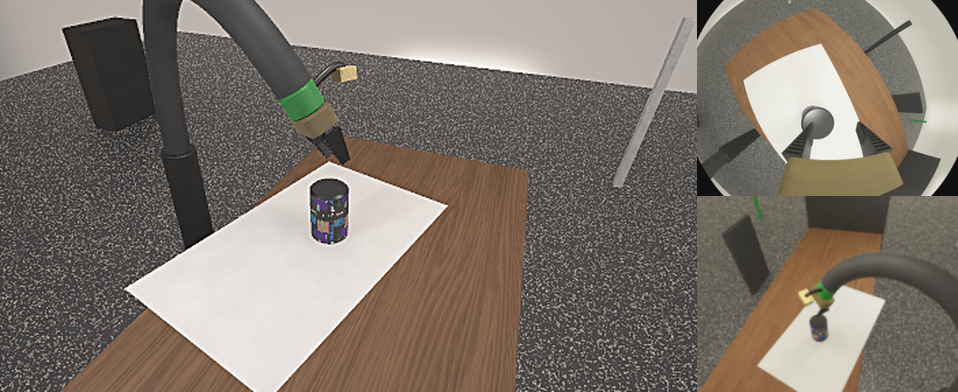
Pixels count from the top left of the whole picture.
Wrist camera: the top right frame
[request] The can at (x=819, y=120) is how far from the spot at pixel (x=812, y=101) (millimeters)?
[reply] Approximately 118 mm.
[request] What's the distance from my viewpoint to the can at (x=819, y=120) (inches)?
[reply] Approximately 7.2 in.
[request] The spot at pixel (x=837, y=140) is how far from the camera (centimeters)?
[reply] Approximately 30.6 cm.
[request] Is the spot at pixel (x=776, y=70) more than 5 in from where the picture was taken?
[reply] Yep.
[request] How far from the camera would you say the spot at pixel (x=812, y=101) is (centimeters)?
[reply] Approximately 29.0 cm.
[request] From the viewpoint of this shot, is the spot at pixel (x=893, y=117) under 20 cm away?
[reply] Nope.
